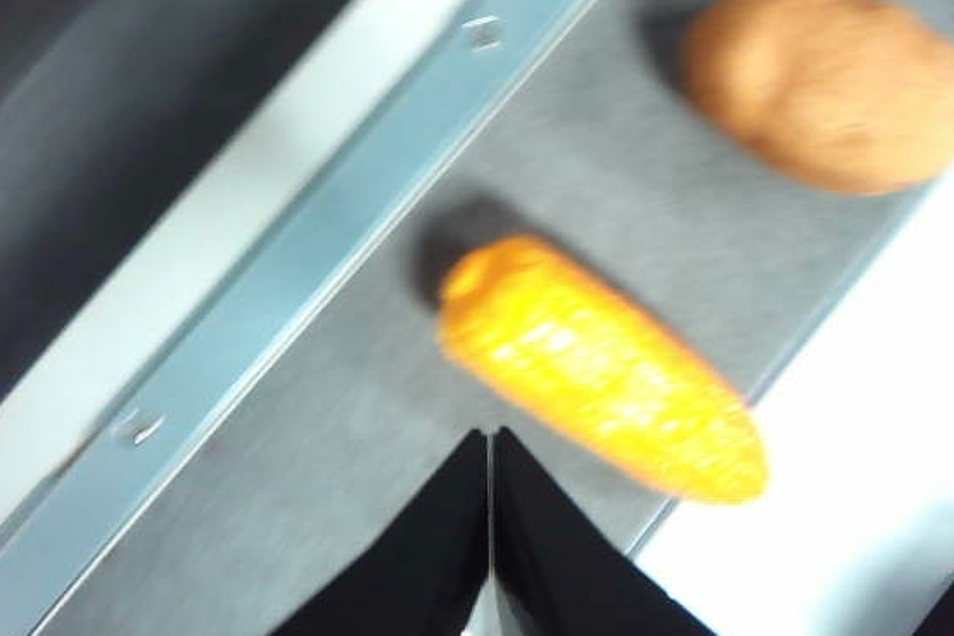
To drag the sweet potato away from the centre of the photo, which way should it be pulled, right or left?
right

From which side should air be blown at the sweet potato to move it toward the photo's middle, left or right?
right

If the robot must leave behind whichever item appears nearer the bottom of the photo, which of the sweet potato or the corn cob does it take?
the sweet potato

